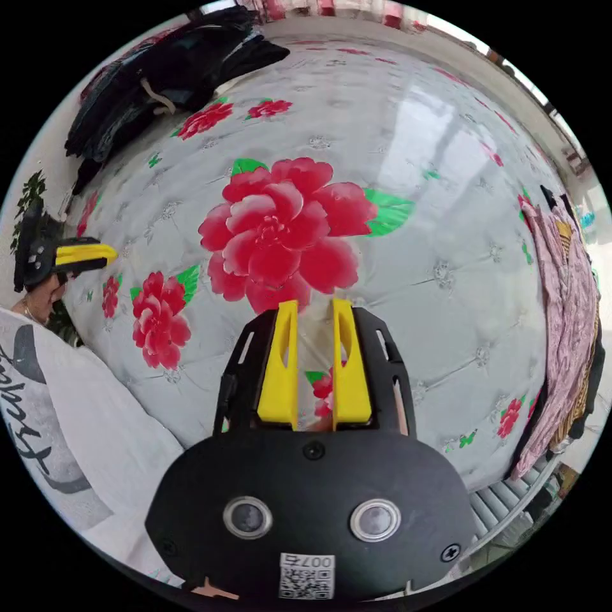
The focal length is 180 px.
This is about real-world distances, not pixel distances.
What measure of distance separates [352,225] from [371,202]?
0.044 m

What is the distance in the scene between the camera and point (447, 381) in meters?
0.171

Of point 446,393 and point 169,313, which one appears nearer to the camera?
point 446,393

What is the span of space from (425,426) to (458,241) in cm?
24.2

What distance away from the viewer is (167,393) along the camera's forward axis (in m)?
0.198

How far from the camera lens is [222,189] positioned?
202mm

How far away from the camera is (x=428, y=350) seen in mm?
174

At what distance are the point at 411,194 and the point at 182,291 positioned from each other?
327mm

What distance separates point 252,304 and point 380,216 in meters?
0.180

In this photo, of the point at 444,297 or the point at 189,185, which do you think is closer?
the point at 444,297

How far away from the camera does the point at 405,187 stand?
0.591 ft

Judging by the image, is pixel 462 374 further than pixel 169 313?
No

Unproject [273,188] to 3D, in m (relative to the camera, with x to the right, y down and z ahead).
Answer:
(-0.042, -0.158, 0.195)

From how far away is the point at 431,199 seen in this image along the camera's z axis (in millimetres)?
177

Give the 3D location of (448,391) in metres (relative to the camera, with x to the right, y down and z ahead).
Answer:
(0.180, 0.100, 0.170)

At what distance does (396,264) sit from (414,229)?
55mm

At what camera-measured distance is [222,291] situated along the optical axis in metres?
0.197

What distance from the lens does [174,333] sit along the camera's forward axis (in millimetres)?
202

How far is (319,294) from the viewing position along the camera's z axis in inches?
7.33

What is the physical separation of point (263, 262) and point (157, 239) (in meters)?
0.198

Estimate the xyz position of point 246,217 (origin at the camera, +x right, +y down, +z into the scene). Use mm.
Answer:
(-74, -117, 197)
